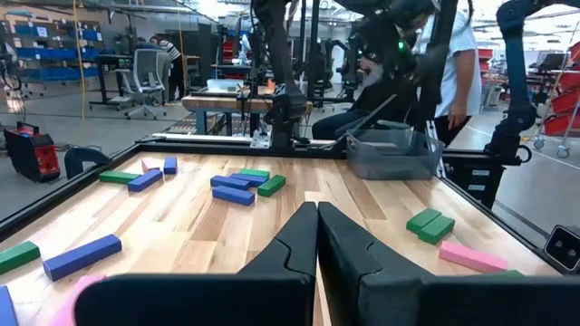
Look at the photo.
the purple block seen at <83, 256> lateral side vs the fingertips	left
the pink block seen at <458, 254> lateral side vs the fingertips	right
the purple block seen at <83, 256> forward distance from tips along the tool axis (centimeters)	18.8
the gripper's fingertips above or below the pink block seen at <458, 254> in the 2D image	above
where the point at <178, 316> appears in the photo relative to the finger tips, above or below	below
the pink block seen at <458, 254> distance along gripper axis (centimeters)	22.6
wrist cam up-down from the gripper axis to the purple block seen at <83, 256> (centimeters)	down by 16.2
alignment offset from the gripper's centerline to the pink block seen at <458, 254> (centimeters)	right by 20.8, down by 18.6
